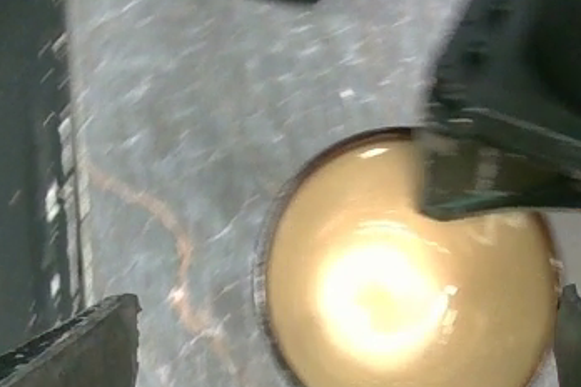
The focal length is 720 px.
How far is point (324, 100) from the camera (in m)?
0.425
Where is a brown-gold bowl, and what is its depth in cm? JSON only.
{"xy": [408, 301], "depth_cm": 29.8}
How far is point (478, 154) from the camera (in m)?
0.242
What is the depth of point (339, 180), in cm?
26.8
